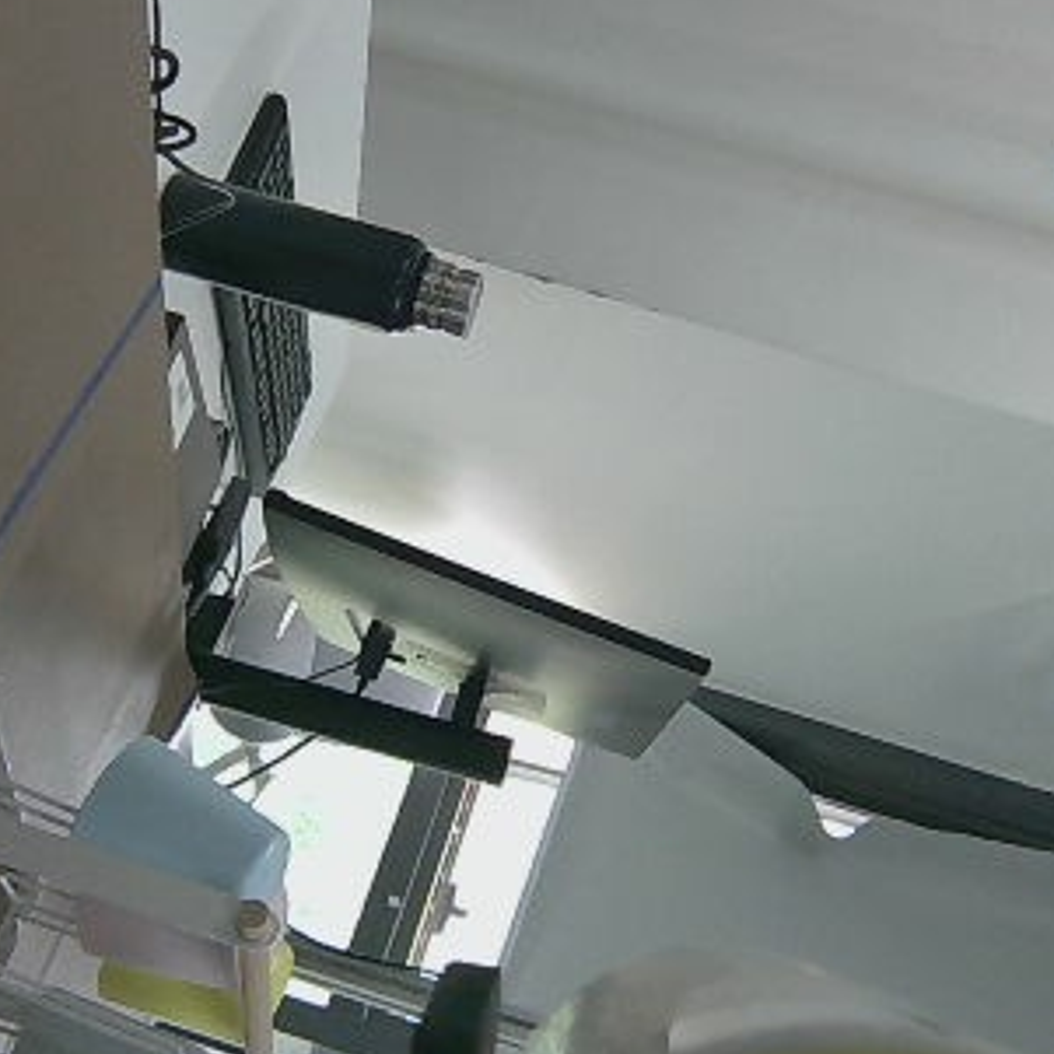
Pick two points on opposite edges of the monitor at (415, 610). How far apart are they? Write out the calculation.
True size ≈ 31.2 cm
Edges: (275, 556), (673, 712)
Size in the image = sqrt((673 - 275)^2 + (712 - 556)^2) = 427 px
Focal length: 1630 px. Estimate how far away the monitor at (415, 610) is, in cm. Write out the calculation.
Depth = focal length * true size / size in the image = 1630 * 31.2 / 427 = 119.1 cm
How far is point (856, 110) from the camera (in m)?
2.518
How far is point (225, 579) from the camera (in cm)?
159.2
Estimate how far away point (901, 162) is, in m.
2.520
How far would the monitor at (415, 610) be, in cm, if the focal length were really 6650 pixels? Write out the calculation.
Depth = focal length * true size / size in the image = 6650 * 31.2 / 427 = 485.9 cm
